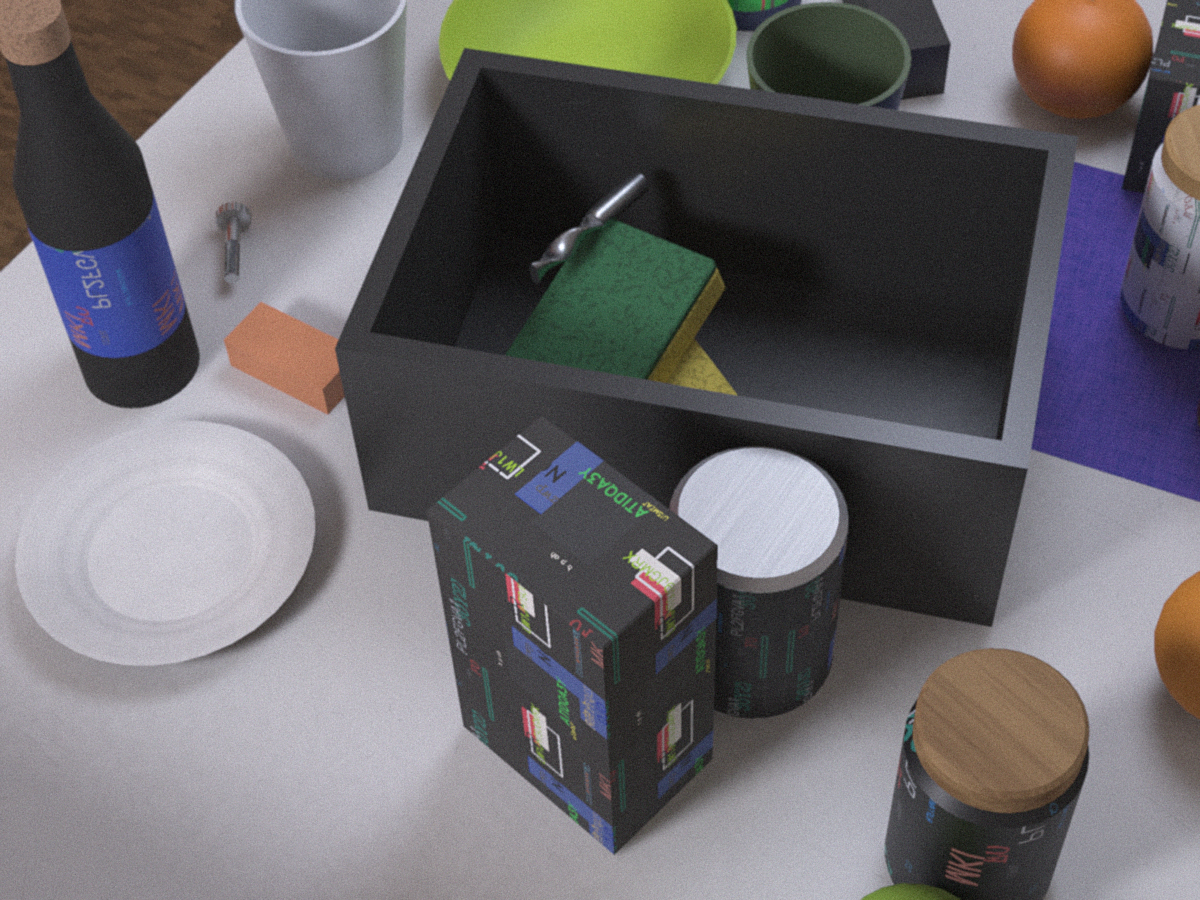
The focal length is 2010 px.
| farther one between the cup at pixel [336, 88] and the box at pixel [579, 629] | the cup |
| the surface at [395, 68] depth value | 41.8 inches |
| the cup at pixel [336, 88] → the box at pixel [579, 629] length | 16.7 inches |
